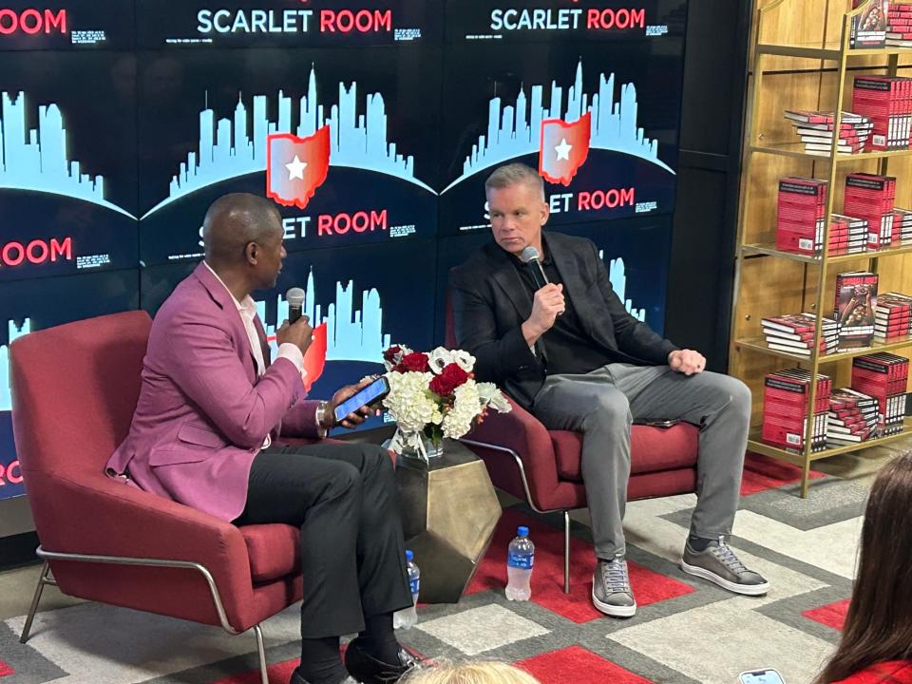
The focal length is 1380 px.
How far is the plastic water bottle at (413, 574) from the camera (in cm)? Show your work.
Edges: (411, 550), (404, 629)
Real size across the line of sight ≈ 24.8 cm
Size in pixels = √((411 − 404)² + (629 − 550)²) = 79 px
Depth = focal length × real size ÷ size in pixels = 1380 × 24.8 ÷ 79 = 433.2 cm
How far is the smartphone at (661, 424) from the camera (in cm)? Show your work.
Edges: (635, 423), (681, 423)
Real size across the line of sight ≈ 15.9 cm
Size in pixels = 681 − 635 = 46 px
Depth = focal length × real size ÷ size in pixels = 1380 × 15.9 ÷ 46 = 477.0 cm
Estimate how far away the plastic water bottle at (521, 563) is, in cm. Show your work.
Edges: (523, 525), (517, 601)
Real size across the line of sight ≈ 25.0 cm
Size in pixels = √((523 − 517)² + (601 − 525)²) = 76 px
Depth = focal length × real size ÷ size in pixels = 1380 × 25.0 ÷ 76 = 453.9 cm
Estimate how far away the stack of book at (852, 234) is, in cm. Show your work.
Edges: (842, 215), (842, 254)
Real size across the line of sight ≈ 16.5 cm
Size in pixels = 254 − 215 = 39 px
Depth = focal length × real size ÷ size in pixels = 1380 × 16.5 ÷ 39 = 583.8 cm
